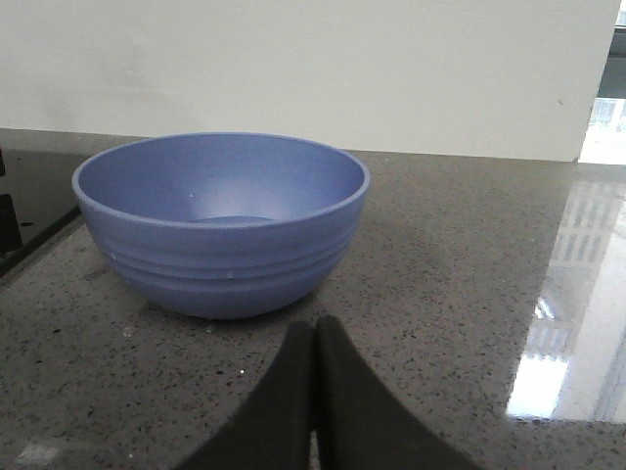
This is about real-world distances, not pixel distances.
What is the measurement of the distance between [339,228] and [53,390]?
0.140 m

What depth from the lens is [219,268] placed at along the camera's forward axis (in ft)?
0.650

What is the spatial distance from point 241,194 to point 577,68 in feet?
1.341

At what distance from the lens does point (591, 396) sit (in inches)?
8.59

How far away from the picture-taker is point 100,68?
1.777ft

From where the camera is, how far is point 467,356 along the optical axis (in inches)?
9.35

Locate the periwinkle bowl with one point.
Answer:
[221, 223]

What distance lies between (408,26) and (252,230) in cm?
41.2

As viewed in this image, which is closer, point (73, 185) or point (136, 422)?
point (136, 422)

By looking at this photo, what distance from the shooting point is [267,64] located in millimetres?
537

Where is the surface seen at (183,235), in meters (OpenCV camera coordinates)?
(-0.052, 0.004, 0.188)

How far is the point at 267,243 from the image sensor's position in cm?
19.6

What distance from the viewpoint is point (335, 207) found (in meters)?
0.208

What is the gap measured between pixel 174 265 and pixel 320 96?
393mm

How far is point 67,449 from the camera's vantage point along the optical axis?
0.585 ft

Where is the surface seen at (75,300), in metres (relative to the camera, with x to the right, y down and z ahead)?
(-0.132, 0.041, 0.265)

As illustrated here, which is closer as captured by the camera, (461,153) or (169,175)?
(169,175)

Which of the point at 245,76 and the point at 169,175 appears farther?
the point at 245,76
